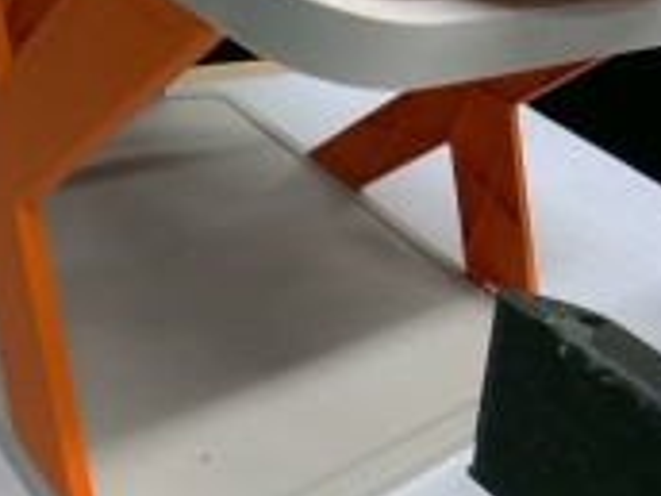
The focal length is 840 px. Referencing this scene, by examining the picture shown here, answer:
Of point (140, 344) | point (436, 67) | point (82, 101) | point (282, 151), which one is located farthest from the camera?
point (282, 151)

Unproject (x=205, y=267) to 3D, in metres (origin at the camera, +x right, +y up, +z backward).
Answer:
(-0.054, -0.008, -0.353)

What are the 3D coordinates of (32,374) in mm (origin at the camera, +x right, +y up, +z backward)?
(-84, -36, -225)

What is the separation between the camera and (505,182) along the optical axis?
1.284ft

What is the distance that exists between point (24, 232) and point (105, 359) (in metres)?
0.087

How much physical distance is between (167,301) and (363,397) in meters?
0.084

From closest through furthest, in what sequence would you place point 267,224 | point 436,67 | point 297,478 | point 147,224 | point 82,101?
point 436,67 < point 82,101 < point 297,478 < point 147,224 < point 267,224

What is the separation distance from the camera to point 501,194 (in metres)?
0.393

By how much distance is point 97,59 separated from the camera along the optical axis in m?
0.176

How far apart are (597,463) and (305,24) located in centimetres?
8.2

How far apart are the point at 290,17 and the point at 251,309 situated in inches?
8.40

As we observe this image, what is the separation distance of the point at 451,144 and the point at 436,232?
0.239 feet

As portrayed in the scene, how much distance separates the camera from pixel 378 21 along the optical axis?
139 mm

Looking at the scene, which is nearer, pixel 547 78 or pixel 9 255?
pixel 9 255

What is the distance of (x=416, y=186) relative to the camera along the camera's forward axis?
50.3 cm

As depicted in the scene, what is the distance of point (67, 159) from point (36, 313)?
0.048 meters

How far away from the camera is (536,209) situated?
20.74 inches

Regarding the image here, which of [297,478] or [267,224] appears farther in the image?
[267,224]

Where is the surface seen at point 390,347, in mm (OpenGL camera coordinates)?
(22, -41, -351)

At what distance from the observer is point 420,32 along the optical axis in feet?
0.471

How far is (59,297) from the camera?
0.306 m

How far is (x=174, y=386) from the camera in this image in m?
0.289

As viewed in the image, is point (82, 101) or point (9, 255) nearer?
point (82, 101)
